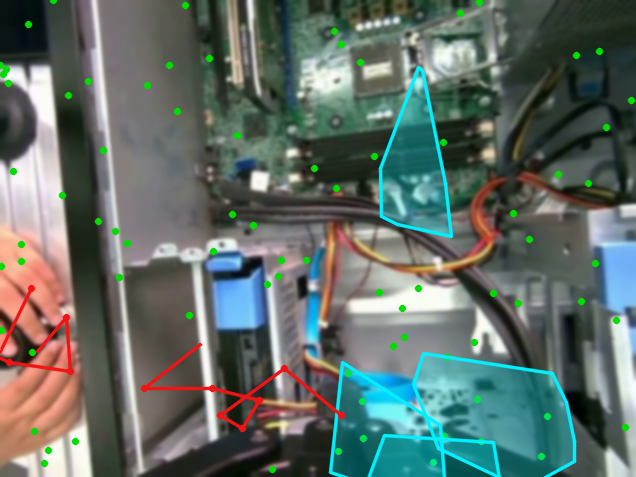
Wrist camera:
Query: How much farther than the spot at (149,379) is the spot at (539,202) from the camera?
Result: Relative to the camera, the spot at (539,202) is deeper than the spot at (149,379) by 4.1 centimeters.
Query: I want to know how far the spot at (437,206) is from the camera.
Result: Relative to the camera, the spot at (437,206) sits at a depth of 31.0 centimeters.
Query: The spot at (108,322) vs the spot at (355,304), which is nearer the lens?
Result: Measured from the camera, the closer of the spot at (108,322) and the spot at (355,304) is the spot at (108,322).
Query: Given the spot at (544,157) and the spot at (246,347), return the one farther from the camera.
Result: Comparing the spot at (544,157) with the spot at (246,347), the object at greater depth is the spot at (544,157).
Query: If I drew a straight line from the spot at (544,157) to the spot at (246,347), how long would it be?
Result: In the real scene, the spot at (544,157) and the spot at (246,347) are separated by 25.7 centimeters, point to point.
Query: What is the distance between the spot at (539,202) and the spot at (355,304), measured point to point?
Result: The straight-line distance between the spot at (539,202) and the spot at (355,304) is 16.8 centimeters.
